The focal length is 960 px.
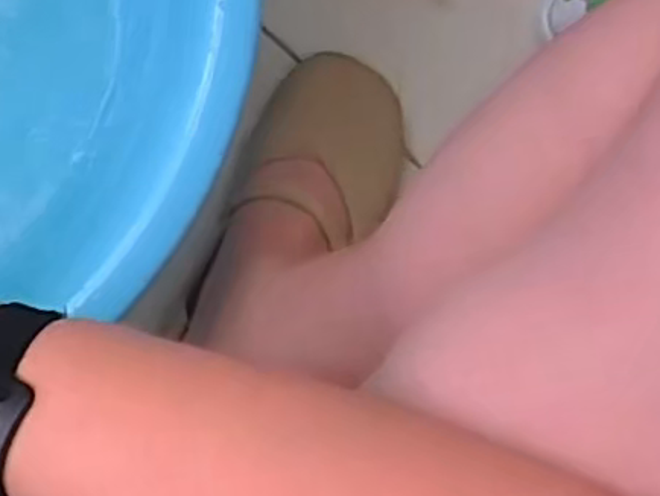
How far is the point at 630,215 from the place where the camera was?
26.2cm

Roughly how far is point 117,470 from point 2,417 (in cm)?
4.0

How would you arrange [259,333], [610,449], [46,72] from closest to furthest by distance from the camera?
1. [610,449]
2. [259,333]
3. [46,72]

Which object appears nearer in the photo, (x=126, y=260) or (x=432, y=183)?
(x=432, y=183)

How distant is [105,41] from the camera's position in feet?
1.744

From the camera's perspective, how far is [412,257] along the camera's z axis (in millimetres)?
369

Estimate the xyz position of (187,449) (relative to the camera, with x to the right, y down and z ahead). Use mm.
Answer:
(-39, 55, 267)

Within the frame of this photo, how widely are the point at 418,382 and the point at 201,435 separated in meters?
0.073

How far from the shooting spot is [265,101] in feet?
1.957

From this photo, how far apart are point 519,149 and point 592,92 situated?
1.24 inches

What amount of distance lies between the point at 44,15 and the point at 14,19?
0.018 metres

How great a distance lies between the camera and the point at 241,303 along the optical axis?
0.501 metres

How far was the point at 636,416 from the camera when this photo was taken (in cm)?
25.9

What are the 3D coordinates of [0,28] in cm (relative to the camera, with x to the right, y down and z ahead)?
(-18.9, -12.6, 52.5)

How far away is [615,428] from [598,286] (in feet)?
0.114

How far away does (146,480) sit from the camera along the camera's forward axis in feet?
0.876

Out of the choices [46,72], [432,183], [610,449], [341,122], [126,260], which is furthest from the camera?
[341,122]

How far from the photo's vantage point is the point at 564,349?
0.879ft

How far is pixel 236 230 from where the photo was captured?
0.537 metres

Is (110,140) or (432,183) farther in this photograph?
(110,140)

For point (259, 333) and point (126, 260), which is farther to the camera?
point (259, 333)

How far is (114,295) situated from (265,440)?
17.8 cm

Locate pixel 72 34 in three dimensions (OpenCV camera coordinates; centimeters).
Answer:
(-14.7, -12.2, 53.1)
